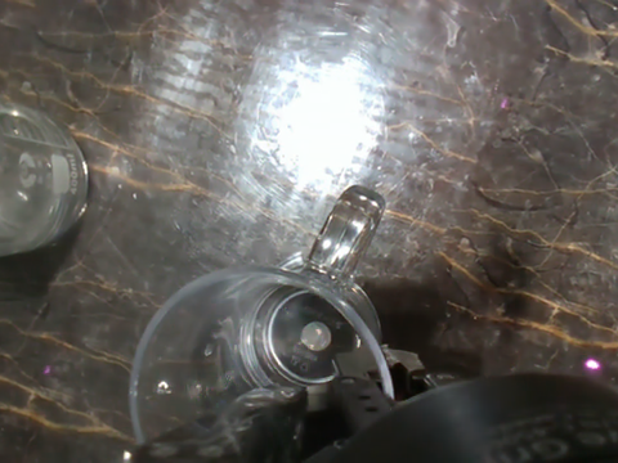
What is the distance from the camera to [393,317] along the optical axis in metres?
0.329

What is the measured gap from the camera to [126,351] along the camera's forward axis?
0.327 m

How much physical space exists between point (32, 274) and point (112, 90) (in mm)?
114

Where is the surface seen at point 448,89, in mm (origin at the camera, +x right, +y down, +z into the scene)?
(76, -77, 322)

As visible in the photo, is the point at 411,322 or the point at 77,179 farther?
the point at 411,322

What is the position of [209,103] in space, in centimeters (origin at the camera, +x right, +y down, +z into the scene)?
(-5.5, -7.1, 32.1)

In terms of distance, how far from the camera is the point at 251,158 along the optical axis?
0.323 m

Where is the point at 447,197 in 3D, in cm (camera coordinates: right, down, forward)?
(7.6, -1.9, 32.5)

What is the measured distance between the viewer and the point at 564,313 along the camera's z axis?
330 millimetres

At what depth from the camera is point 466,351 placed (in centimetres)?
33.0

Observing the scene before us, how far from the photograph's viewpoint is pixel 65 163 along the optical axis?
11.34 inches

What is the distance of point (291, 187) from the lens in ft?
1.063

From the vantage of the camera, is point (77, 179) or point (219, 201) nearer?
point (77, 179)

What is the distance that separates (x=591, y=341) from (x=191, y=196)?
0.771ft

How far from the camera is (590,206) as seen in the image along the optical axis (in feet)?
1.071

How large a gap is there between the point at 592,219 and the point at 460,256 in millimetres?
73

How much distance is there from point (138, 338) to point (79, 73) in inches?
6.00

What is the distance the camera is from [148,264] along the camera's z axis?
32.5 centimetres

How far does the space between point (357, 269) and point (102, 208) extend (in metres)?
0.148

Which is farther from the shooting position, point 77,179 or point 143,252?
point 143,252

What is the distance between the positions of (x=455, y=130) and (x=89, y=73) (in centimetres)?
20.4
